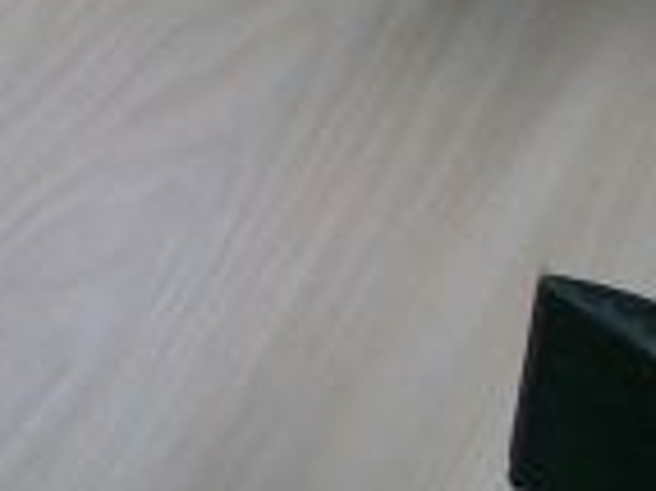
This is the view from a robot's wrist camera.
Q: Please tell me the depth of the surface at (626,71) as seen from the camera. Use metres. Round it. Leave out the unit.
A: 0.28
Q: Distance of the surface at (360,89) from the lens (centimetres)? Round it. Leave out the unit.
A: 26
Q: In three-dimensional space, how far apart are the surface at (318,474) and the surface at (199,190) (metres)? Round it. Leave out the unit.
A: 0.07
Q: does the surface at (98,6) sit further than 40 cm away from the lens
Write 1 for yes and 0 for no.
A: 0
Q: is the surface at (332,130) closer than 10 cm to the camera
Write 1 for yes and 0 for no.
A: 0
